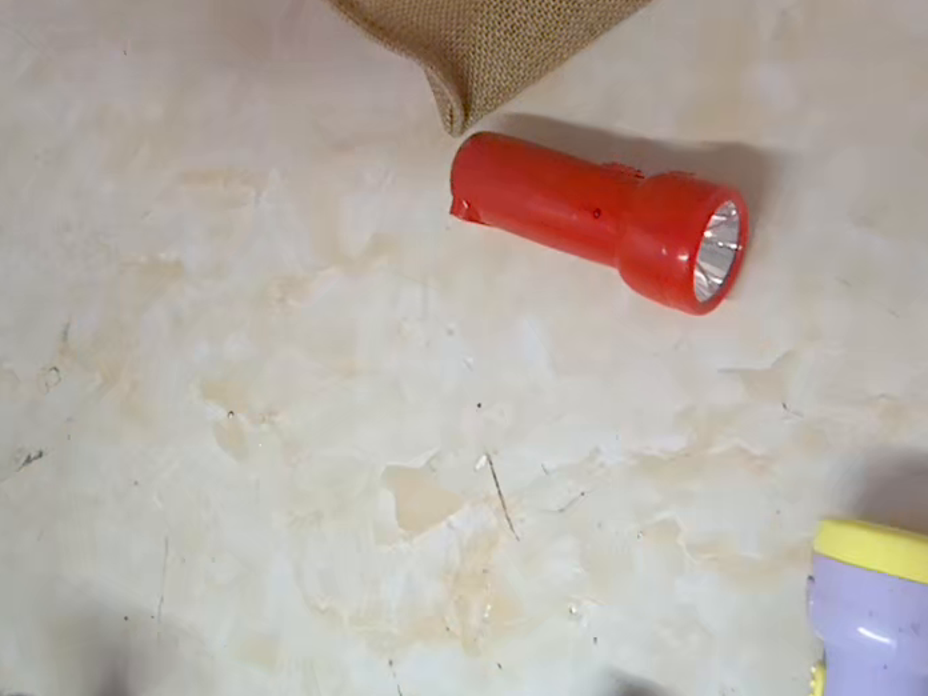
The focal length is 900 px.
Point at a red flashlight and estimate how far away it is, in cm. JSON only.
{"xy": [663, 227], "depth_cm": 31.7}
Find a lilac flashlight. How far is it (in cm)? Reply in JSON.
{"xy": [894, 588], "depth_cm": 25.1}
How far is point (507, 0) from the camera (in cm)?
37.8
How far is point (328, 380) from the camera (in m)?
0.421
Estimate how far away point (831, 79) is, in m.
0.349
